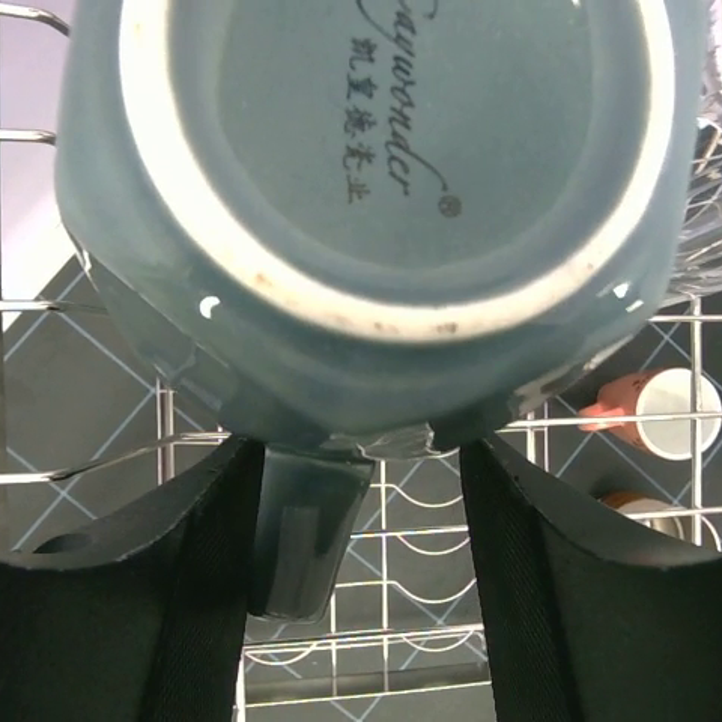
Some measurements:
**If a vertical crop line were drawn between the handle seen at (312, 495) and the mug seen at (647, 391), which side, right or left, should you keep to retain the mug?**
Right

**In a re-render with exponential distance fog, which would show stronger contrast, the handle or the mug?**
The handle

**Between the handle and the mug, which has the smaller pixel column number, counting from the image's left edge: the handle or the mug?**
The handle

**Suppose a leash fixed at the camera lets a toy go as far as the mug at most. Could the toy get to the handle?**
Yes

